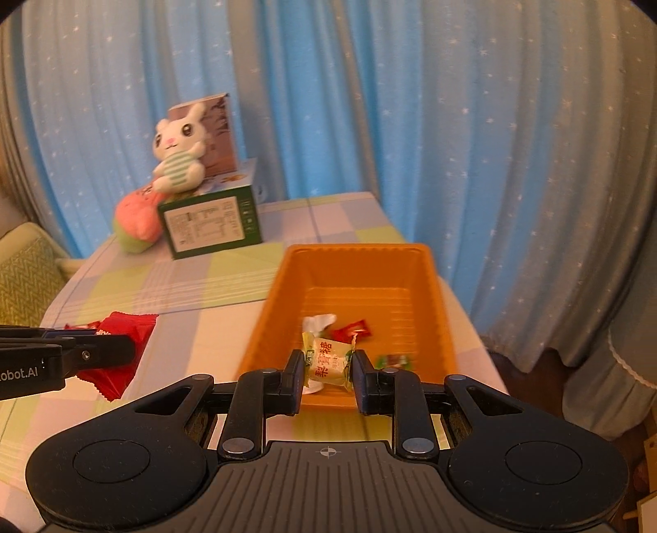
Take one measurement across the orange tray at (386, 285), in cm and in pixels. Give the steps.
Actual size ≈ 21.4 cm
Edge pixels: (263, 307), (446, 314)
Size in pixels = √((446 - 263)² + (314 - 307)²) = 183 px
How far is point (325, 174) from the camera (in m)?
0.885
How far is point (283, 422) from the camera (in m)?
0.310
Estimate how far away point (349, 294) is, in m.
0.471
